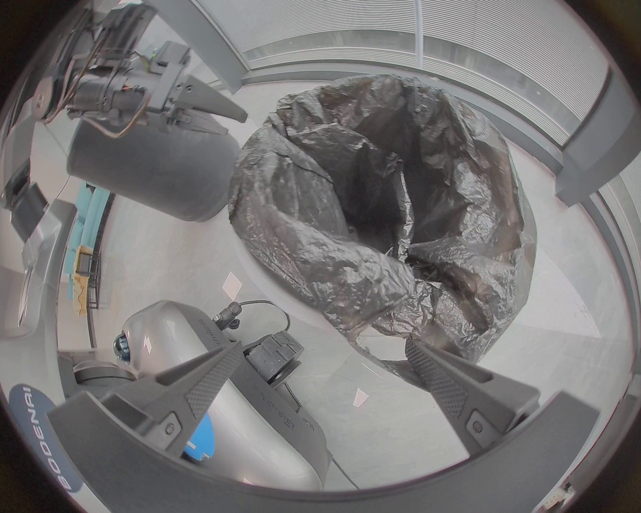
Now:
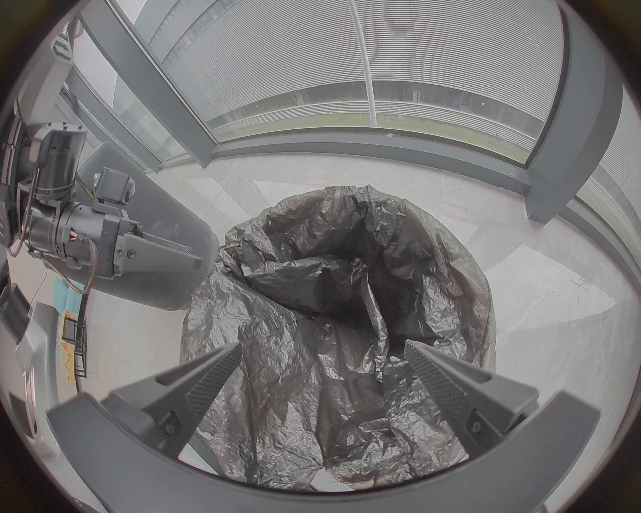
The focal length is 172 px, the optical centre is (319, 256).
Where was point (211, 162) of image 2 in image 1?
[241, 88]
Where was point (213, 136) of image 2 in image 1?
[245, 62]
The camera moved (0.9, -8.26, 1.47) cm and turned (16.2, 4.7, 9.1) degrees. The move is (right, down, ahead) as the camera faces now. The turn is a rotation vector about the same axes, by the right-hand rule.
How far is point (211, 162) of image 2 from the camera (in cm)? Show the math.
Match in image 1: (241, 88)
Lens distortion: too large to triangulate
Depth by eye ≈ 80.9 cm
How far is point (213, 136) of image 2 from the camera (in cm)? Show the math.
Match in image 1: (245, 62)
Lens distortion: too large to triangulate
Depth by eye ≈ 73.5 cm
